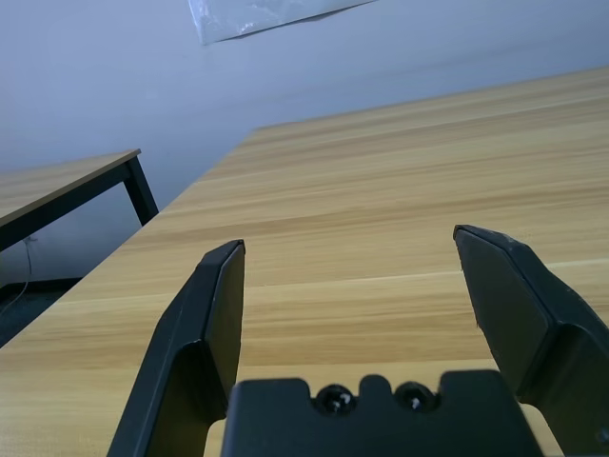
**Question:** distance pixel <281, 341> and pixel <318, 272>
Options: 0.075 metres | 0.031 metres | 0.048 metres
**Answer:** 0.075 metres

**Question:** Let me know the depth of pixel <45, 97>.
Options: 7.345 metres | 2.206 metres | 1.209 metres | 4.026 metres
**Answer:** 1.209 metres

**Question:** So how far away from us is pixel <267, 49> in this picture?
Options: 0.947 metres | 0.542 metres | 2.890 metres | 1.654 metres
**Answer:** 0.947 metres

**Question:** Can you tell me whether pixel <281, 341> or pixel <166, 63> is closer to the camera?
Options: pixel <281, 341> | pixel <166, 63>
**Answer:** pixel <281, 341>

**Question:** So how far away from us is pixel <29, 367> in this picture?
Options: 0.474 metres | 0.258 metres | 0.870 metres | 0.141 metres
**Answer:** 0.258 metres

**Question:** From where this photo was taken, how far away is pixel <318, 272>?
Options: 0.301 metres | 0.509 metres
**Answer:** 0.301 metres

